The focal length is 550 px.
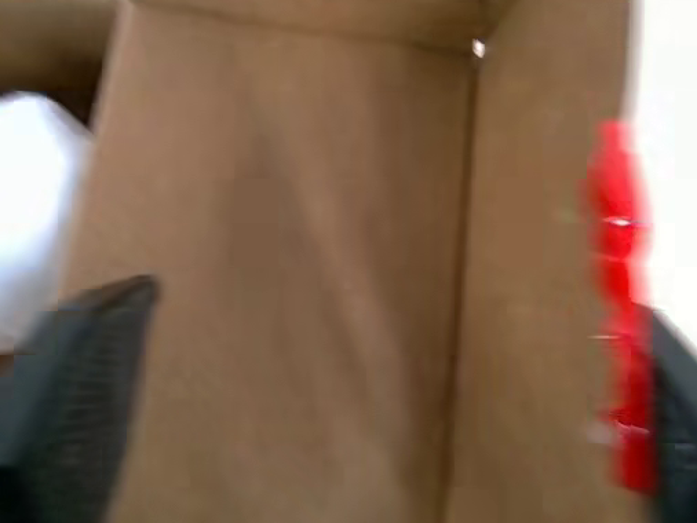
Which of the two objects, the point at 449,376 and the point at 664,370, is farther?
the point at 449,376

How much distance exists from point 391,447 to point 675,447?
0.092 m

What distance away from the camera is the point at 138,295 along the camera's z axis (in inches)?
3.59

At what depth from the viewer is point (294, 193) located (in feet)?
0.516

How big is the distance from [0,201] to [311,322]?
8.8 centimetres

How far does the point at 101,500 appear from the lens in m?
0.073

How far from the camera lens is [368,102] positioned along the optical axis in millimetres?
169

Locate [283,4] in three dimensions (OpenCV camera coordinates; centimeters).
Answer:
(-1.9, -7.6, 15.7)

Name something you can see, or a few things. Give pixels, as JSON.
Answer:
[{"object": "open flap bearing red tape", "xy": [619, 328]}]

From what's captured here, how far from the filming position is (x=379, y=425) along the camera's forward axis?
154 millimetres

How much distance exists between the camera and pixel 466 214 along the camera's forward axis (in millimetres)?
170

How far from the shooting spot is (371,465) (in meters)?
0.151

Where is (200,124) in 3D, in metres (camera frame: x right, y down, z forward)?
(-0.041, -0.038, 0.148)

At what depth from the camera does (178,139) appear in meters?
0.143

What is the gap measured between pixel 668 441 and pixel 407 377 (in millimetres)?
89

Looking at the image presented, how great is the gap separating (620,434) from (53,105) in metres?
0.159

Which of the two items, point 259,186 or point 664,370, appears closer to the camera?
point 664,370
